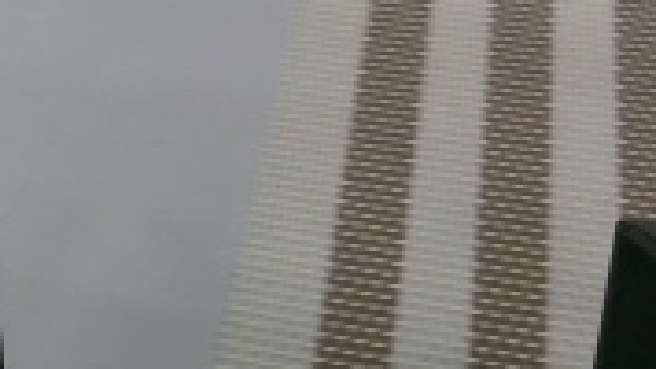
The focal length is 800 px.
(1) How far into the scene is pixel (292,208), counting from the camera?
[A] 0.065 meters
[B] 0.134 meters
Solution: [B] 0.134 meters
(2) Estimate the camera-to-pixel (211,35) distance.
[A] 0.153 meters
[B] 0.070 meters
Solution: [A] 0.153 meters
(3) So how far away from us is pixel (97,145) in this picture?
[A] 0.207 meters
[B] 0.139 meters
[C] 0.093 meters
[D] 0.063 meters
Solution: [B] 0.139 meters
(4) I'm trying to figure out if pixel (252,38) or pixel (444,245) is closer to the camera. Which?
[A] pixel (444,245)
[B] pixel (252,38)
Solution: [A] pixel (444,245)
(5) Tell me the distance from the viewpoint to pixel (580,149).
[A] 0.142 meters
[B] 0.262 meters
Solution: [A] 0.142 meters
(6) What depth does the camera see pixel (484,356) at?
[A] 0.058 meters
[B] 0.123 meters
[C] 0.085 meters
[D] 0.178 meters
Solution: [B] 0.123 meters
